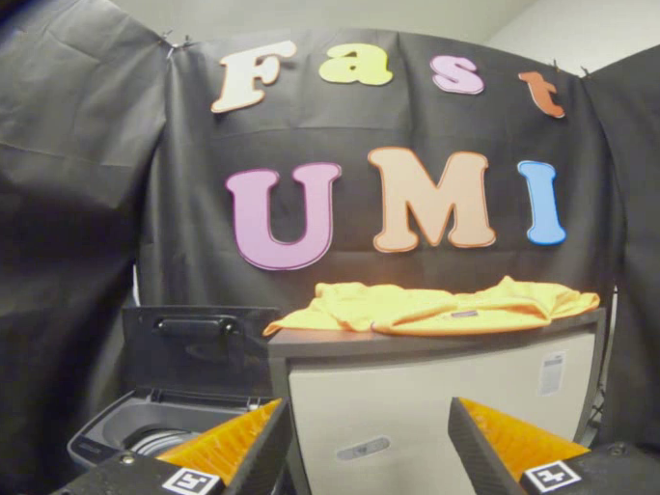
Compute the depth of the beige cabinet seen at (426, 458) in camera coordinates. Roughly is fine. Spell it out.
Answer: Two hundred forty-seven millimetres.
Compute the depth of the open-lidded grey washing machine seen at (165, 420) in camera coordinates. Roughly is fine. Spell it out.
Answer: Four hundred eighty-seven millimetres.
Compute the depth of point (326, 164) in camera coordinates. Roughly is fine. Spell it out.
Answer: Seven hundred ninety-nine millimetres.
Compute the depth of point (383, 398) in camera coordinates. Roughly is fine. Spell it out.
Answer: Two hundred fifty-three millimetres.
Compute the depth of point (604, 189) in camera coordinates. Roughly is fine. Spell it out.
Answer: Eight hundred nine millimetres.
